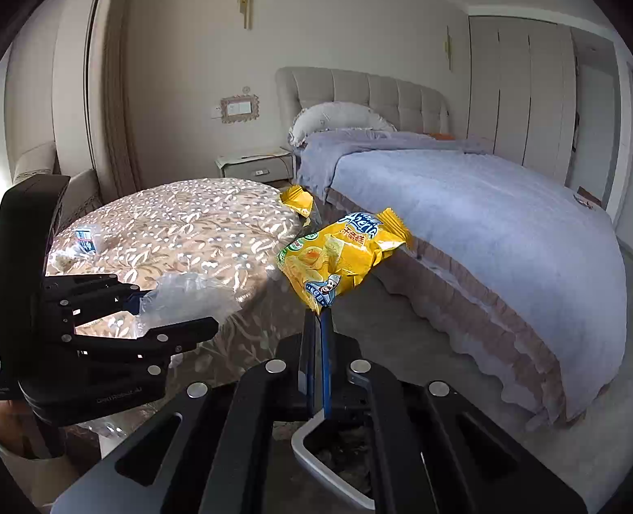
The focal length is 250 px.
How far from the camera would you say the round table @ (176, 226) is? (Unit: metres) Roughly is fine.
Maybe 0.43 metres.
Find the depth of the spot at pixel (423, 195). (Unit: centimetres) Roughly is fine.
The camera is 76 centimetres from the spot at pixel (423, 195).
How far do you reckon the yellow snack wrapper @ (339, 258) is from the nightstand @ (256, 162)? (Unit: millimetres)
Straight line: 1438 millimetres.
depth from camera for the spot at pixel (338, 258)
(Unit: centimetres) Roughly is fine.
About 13 centimetres from the camera.
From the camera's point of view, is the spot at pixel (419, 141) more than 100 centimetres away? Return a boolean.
true
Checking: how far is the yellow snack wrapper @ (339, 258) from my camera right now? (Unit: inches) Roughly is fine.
Roughly 5 inches.
